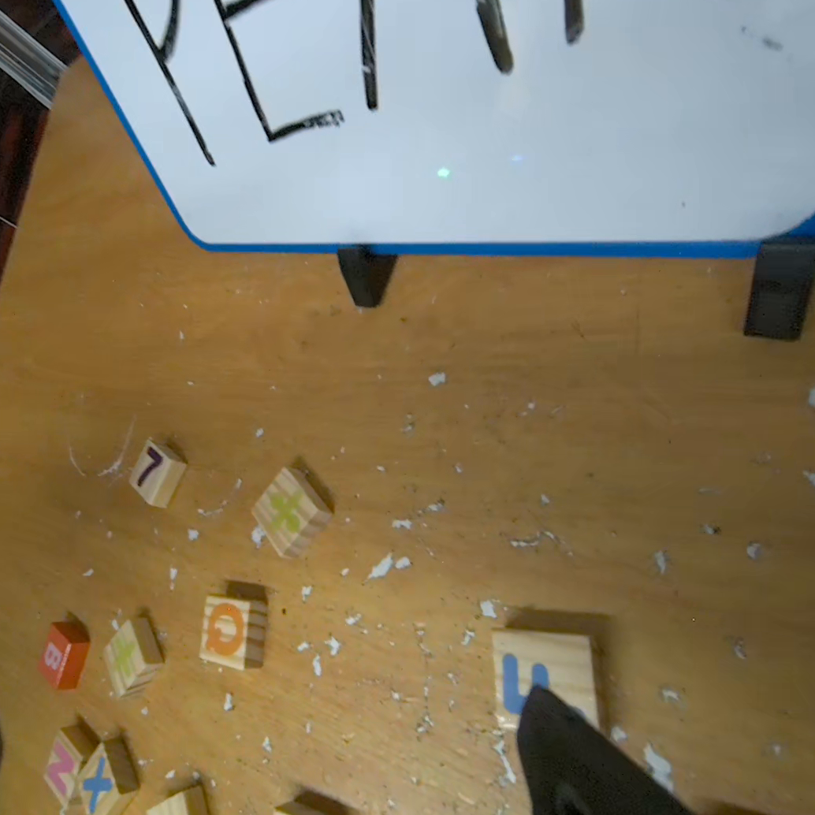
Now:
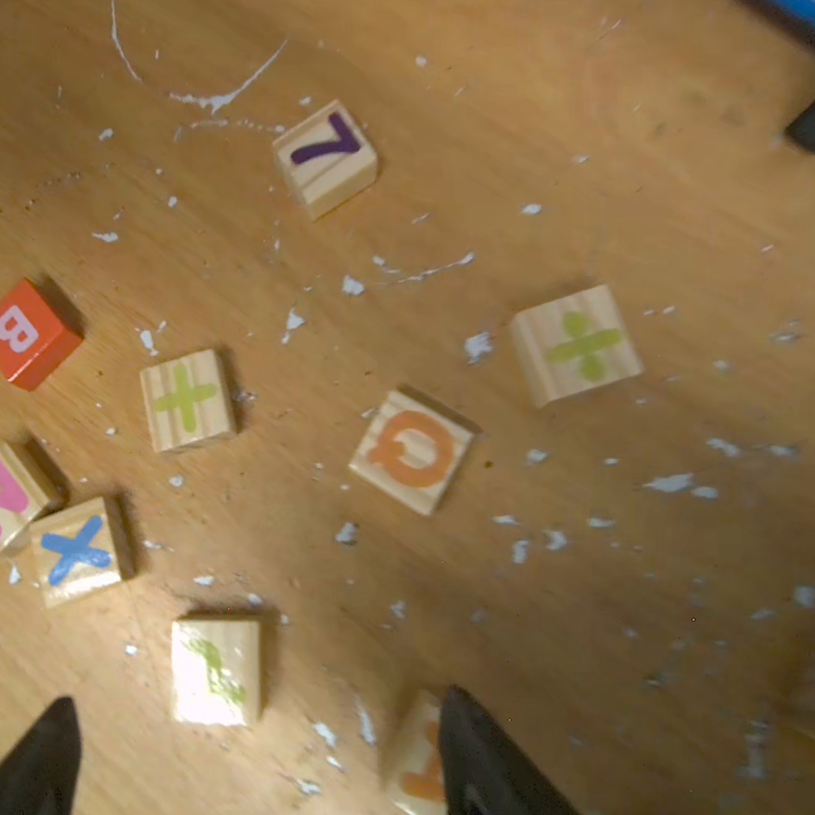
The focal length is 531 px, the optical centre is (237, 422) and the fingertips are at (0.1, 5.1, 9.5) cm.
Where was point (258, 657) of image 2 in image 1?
out of view
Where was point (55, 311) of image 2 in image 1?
[66, 635]
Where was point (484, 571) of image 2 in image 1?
[303, 691]
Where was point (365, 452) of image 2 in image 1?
[204, 643]
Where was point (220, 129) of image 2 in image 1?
[120, 480]
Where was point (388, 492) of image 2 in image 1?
[224, 664]
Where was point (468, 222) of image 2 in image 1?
[234, 460]
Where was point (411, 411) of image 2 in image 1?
[217, 605]
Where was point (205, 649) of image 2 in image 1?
out of view
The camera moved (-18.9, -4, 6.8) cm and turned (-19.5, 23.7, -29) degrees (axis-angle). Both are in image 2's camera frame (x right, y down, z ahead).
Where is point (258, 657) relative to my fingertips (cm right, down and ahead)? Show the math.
Same point in image 1: out of view, so can't triangulate
Depth ≈ 17.1 cm
Right of the camera ≈ 0.7 cm
Down from the camera ≈ 7.1 cm
Offset = (right, down, depth) - fingertips = (0.7, 7.1, 17.1) - (0.1, 5.1, 9.5) = (0.6, 2.0, 7.6) cm
Between the fingers? no
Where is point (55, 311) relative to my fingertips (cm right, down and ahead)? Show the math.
Same point in image 1: (66, 635)
Lens distortion: small
Without the rotation = (66, 635) rotated by (19.5, -23.7, 29) degrees = (-270, 284)
Disparity in x = -270 - 55 = -325 px
Pixels from centre = -270 - 237 = -507 px
Depth = (focal length · move right - pixels from centre · move ahead) / disparity = (531 · (-18.9) - (-507) · 6.8) / (-325) = (-10035.9 - (-3447.6)) / (-325) = -6588.3 / (-325) = 20.3 cm
Right of the camera ≈ -6.9 cm
Down from the camera ≈ -3.9 cm
Offset = (right, down, depth) - fingertips = (-6.9, -3.9, 20.3) - (0.1, 5.1, 9.5) = (-7.0, -9.0, 10.8) cm
Between the fingers? no
